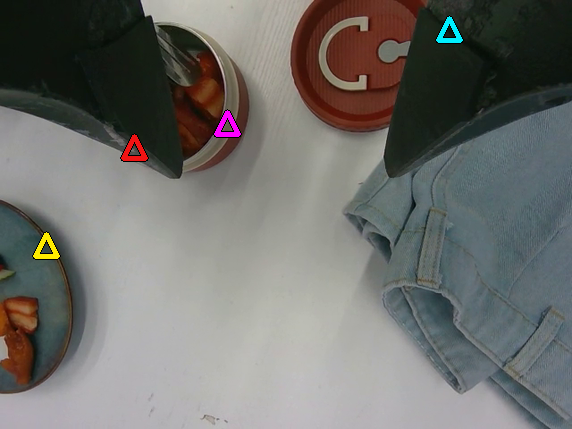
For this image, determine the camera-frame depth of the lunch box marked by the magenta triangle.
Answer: 26.5 cm
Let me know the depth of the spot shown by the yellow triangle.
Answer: 34.5 cm
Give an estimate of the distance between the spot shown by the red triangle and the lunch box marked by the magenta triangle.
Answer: 16.7 cm
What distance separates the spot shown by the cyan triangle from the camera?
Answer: 9.2 cm
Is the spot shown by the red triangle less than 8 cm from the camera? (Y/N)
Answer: N
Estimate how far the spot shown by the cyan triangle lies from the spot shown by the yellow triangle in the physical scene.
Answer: 38.5 cm
